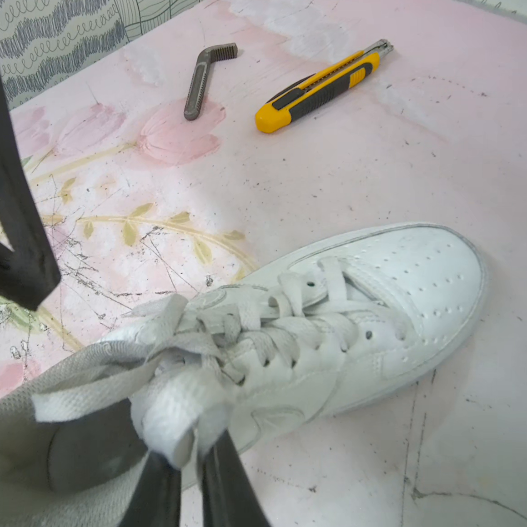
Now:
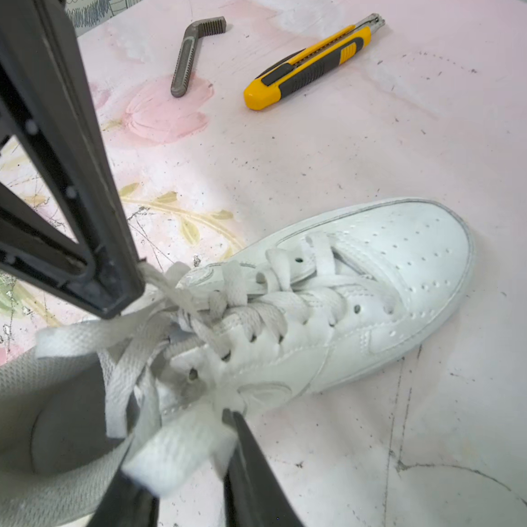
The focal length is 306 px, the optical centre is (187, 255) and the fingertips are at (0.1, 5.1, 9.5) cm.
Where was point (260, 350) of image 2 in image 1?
[273, 374]
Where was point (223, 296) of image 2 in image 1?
[237, 320]
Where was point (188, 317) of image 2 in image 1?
[202, 341]
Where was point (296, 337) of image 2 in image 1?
[308, 362]
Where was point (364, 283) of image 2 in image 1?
[375, 309]
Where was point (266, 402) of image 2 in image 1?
[279, 425]
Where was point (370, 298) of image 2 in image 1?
[382, 324]
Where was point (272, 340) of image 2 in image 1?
[285, 365]
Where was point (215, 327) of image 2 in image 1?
[229, 352]
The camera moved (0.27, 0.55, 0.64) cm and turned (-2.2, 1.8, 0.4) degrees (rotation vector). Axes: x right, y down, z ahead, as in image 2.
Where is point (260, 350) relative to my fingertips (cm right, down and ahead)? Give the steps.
In image 1: (273, 374)
Lens distortion: small, but non-square pixels can throw off triangulation
Estimated depth: about 12.1 cm
Right of the camera: about 2.9 cm
Down from the camera: about 3.5 cm
Offset = (right, down, depth) - fingertips = (2.9, 3.5, 12.1) - (0.1, 5.1, 9.5) = (2.8, -1.6, 2.6) cm
Is that point where the fingertips would close? no
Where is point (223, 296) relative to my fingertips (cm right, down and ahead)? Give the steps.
In image 1: (237, 320)
Lens distortion: small, but non-square pixels can throw off triangulation
Estimated depth: about 12.8 cm
Right of the camera = (x - centre x) * depth / focal length = (223 - 187) * 12.8 / 306 = 1.5 cm
Down from the camera = (y - centre y) * depth / focal length = (296 - 255) * 12.8 / 306 = 1.7 cm
Offset = (right, down, depth) - fingertips = (1.5, 1.7, 12.8) - (0.1, 5.1, 9.5) = (1.4, -3.4, 3.3) cm
Is that point where the fingertips would close? no
